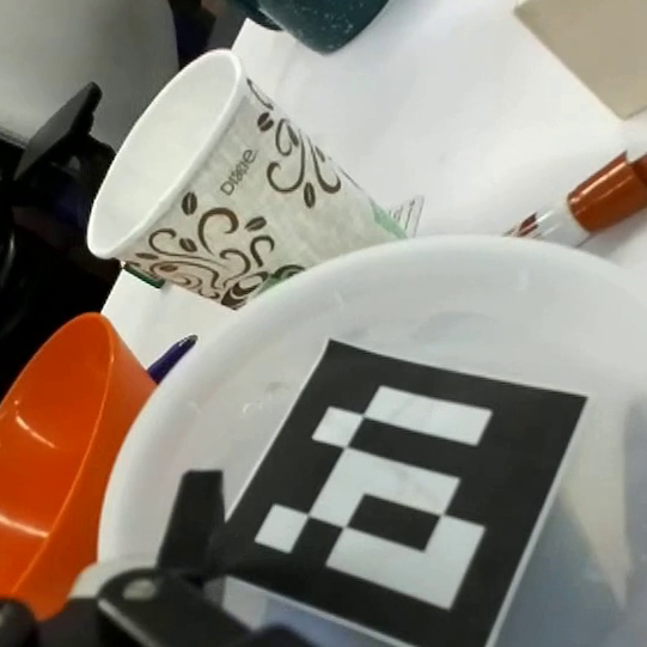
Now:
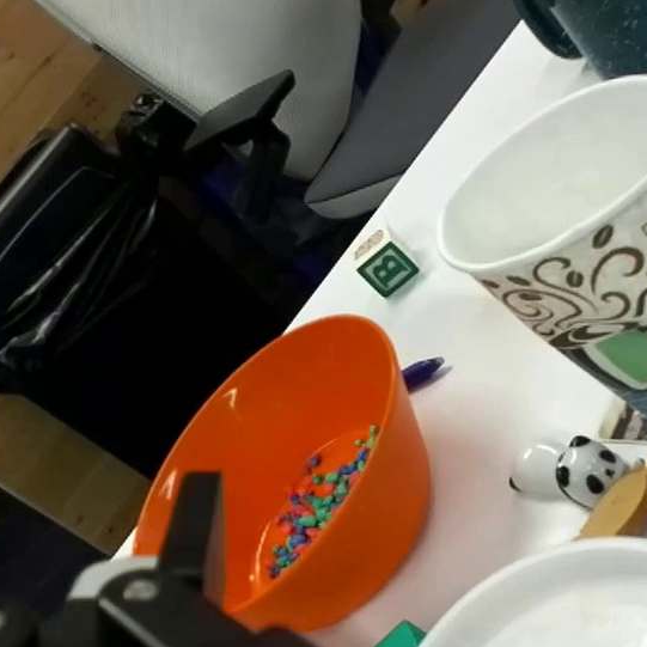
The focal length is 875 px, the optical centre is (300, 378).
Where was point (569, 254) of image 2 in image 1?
[169, 224]
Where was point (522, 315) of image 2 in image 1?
[179, 285]
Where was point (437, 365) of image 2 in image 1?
[191, 342]
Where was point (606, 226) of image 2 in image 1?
[188, 194]
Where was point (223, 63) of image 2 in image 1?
[39, 87]
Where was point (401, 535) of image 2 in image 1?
hidden
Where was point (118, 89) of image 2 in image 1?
out of view
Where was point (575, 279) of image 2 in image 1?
[188, 245]
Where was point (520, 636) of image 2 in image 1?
hidden
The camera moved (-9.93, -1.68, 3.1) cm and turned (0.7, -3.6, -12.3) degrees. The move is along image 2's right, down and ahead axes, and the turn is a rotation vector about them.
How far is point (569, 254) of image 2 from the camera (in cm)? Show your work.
In image 1: (169, 224)
Lens distortion: small
Without the rotation = (169, 224) rotated by (-0.7, 3.6, 12.3) degrees = (259, 218)
Shift in x = 259 − 569 = -310 px
Pixels from centre = 259 − 300 = -41 px
Depth = (focal length × move right − pixels from centre × move ahead) / shift = (875 × (-9.93) − (-41) × 3.1) / (-310) = (-8688.75 − (-127.1)) / (-310) = -8561.65 / (-310) = 27.6 cm
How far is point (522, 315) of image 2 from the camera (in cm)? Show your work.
In image 1: (179, 285)
Lens distortion: small
Without the rotation = (179, 285) rotated by (-0.7, 3.6, 12.3) degrees = (256, 279)
Shift in x = 256 − 522 = -266 px
Pixels from centre = 256 − 300 = -44 px
Depth = (focal length × move right − pixels from centre × move ahead) / shift = (875 × (-9.93) − (-44) × 3.1) / (-266) = (-8688.75 − (-136.4)) / (-266) = -8552.35 / (-266) = 32.2 cm
